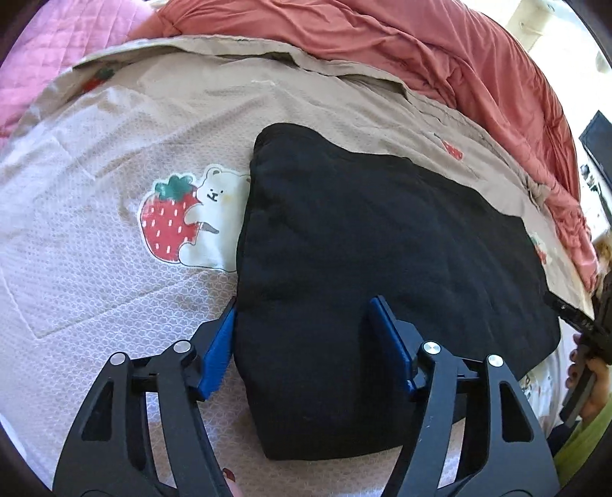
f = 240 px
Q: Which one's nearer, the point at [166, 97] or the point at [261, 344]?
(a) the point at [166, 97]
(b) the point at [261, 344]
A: (b) the point at [261, 344]
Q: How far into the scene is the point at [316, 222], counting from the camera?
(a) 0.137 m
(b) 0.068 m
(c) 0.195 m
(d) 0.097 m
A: (a) 0.137 m
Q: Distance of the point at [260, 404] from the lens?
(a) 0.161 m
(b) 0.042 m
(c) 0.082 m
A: (c) 0.082 m
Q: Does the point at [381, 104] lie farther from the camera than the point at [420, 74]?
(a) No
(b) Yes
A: (a) No
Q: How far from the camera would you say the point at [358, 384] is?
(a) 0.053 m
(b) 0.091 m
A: (b) 0.091 m
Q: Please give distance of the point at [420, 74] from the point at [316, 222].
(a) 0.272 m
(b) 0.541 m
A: (b) 0.541 m
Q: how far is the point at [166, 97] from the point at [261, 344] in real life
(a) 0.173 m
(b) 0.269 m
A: (b) 0.269 m
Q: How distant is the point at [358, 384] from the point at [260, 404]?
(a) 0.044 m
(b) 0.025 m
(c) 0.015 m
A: (a) 0.044 m
